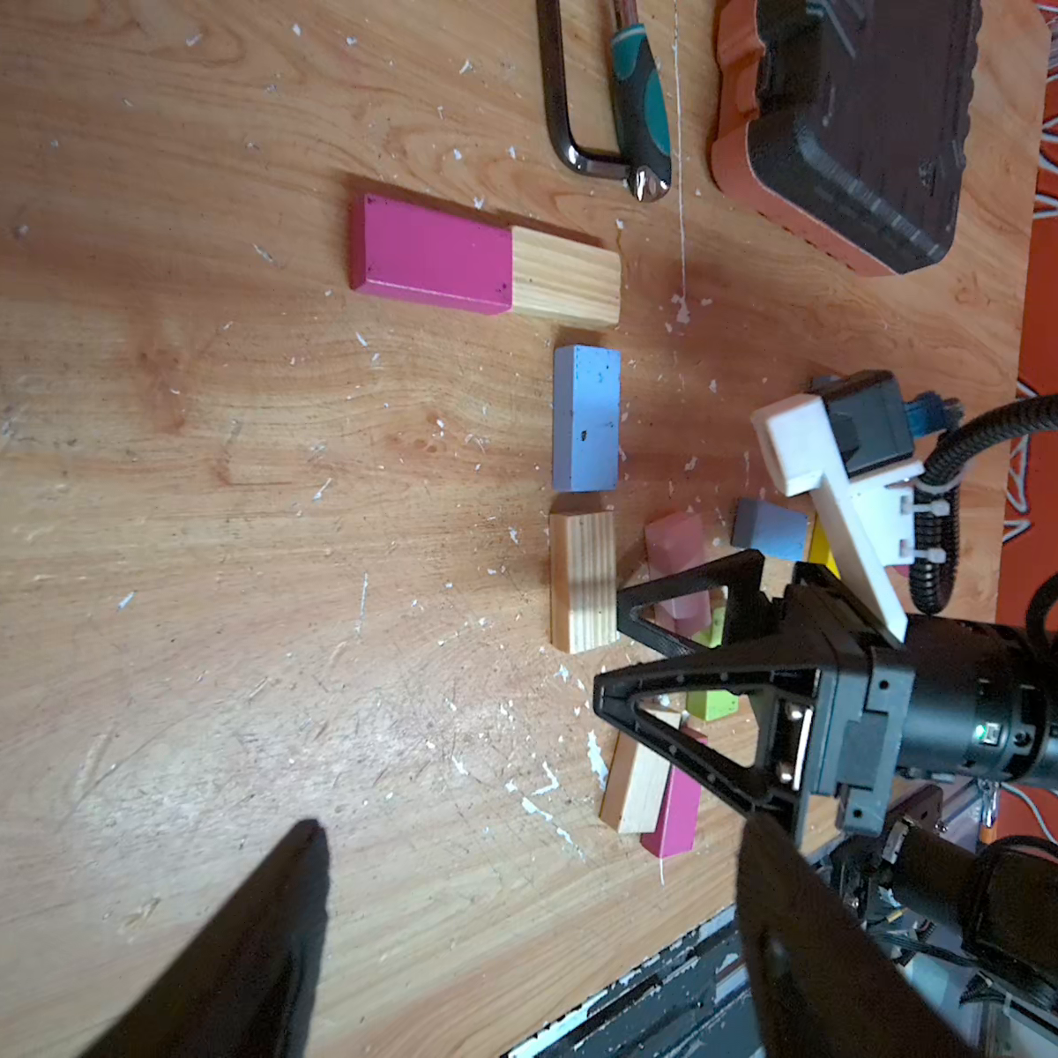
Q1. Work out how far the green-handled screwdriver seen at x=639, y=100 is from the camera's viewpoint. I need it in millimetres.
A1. 260

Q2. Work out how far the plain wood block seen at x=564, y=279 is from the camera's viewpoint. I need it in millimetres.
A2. 249

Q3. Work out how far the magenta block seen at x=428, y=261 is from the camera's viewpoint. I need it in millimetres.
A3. 212

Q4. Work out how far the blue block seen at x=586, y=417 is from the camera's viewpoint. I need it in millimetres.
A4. 262

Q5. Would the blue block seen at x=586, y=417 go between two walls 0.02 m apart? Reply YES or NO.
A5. NO.

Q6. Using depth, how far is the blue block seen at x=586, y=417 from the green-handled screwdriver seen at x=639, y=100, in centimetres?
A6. 13.2

